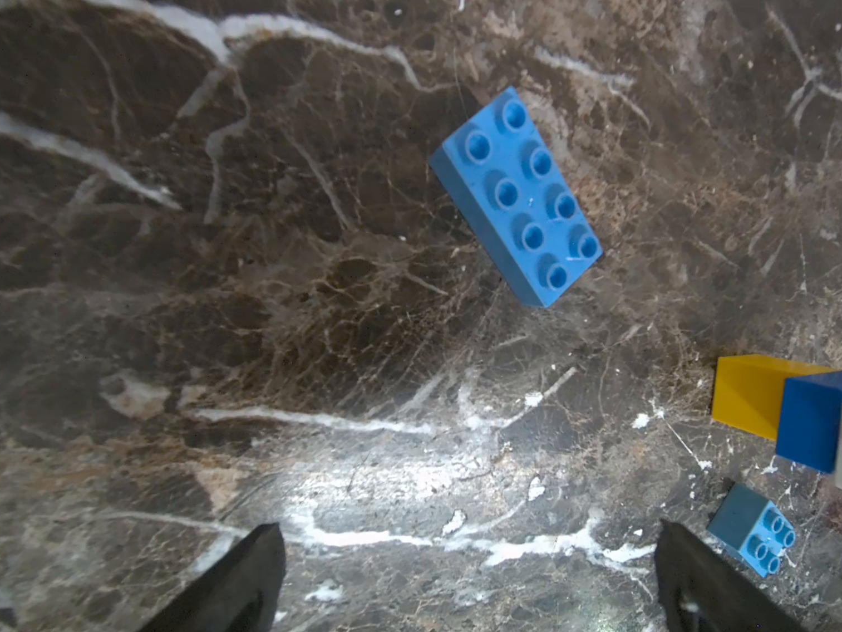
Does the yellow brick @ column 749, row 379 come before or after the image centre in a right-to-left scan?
Before.

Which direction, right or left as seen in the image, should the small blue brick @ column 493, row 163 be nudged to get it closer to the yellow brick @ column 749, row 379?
Right.

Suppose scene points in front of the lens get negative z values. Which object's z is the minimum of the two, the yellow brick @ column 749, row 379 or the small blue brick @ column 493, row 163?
The yellow brick.

